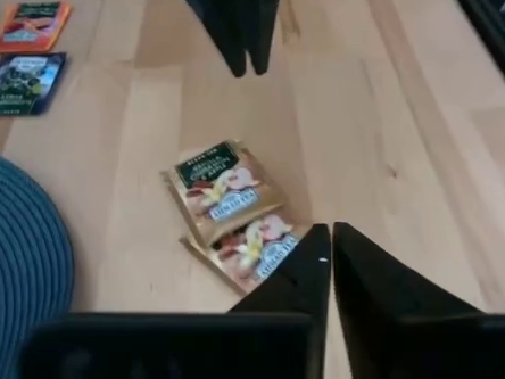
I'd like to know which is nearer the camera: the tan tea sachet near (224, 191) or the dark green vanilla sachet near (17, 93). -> the tan tea sachet
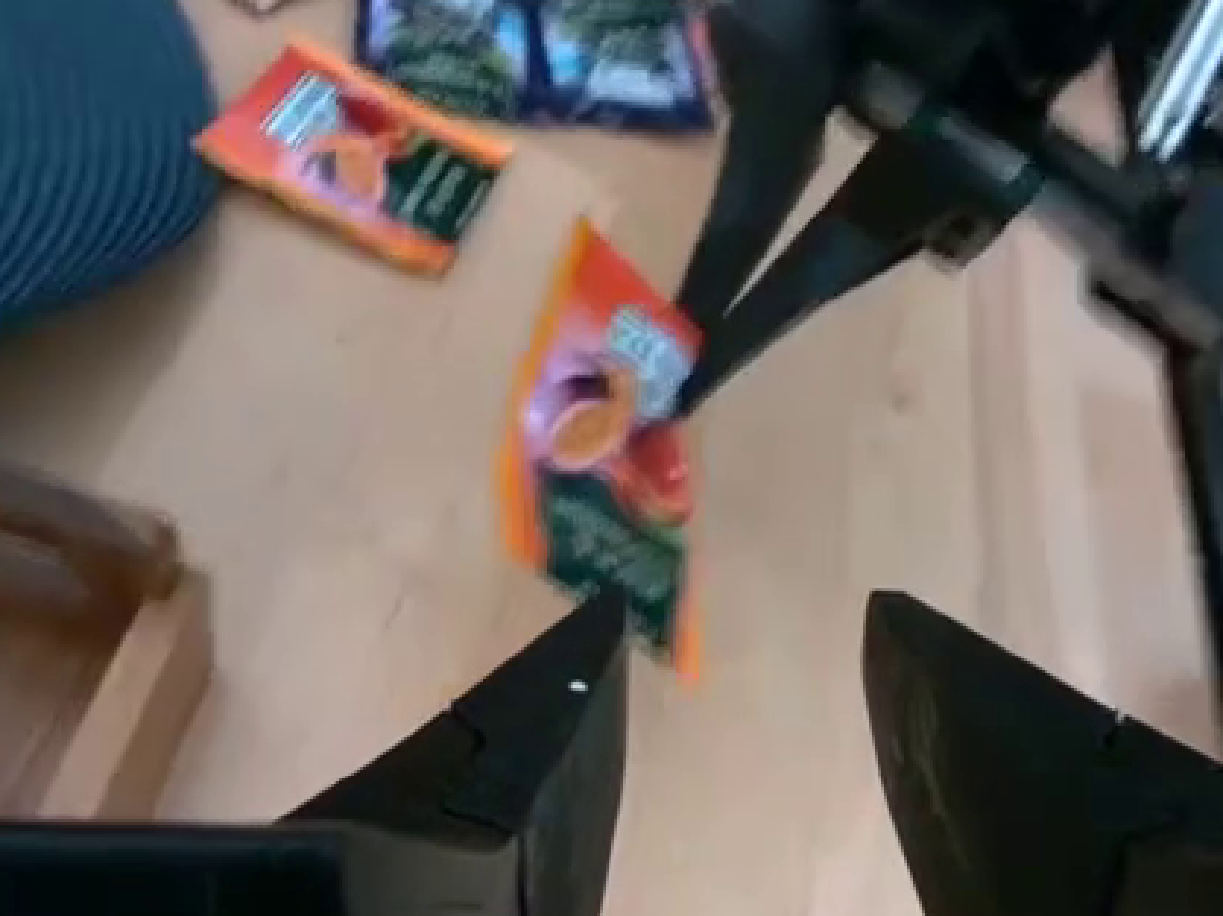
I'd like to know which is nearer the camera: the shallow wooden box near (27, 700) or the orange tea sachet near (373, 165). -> the shallow wooden box
